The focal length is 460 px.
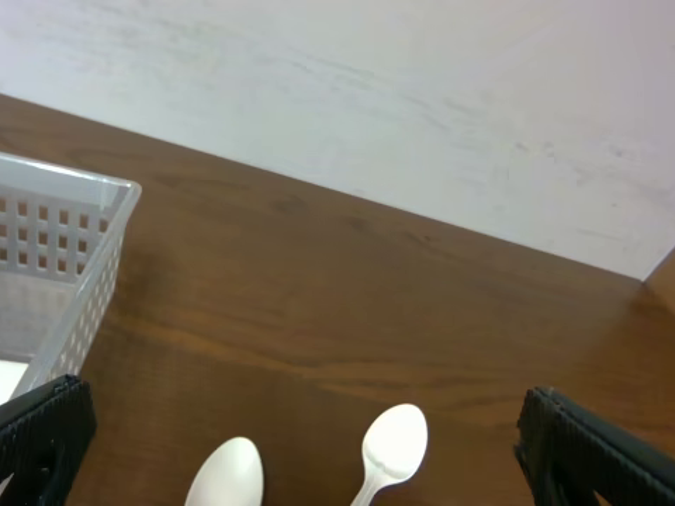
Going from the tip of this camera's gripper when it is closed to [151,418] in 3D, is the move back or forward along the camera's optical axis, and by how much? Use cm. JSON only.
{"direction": "forward", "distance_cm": 17.2}

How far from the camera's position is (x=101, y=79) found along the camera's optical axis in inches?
21.14

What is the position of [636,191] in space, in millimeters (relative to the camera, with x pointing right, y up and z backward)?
(401, 83, -643)

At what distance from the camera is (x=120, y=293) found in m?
0.341

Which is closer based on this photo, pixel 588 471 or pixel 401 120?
pixel 588 471

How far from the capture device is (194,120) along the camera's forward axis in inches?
22.40

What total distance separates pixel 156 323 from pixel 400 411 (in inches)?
7.29

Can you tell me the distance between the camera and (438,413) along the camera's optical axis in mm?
349

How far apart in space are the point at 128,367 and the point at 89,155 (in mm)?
311

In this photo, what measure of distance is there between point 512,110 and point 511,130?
25 mm

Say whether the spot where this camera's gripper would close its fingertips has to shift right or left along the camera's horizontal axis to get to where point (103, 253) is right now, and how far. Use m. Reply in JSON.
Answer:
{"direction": "left", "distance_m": 0.124}

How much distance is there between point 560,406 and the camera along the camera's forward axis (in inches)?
3.32

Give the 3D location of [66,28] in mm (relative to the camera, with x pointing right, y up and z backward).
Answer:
(-316, 262, -504)

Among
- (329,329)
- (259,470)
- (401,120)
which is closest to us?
(259,470)

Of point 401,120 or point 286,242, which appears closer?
point 286,242

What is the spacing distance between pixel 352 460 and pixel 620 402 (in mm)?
293

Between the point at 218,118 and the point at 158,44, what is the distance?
0.355 ft

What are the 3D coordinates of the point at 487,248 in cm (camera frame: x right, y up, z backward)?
(20.1, 0.7, -63.3)

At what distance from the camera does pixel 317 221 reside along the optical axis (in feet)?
1.780

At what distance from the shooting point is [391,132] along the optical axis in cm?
58.8

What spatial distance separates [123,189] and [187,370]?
0.421 ft

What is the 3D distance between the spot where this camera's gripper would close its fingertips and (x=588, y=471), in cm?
5.1

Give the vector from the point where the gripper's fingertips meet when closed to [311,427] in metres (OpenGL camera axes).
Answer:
(-0.010, -0.081, -0.206)

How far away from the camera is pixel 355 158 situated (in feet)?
1.989

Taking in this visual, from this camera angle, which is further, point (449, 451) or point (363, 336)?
point (363, 336)

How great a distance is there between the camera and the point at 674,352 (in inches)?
22.02

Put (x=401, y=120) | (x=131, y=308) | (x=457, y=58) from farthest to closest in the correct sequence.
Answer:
(x=401, y=120) → (x=457, y=58) → (x=131, y=308)
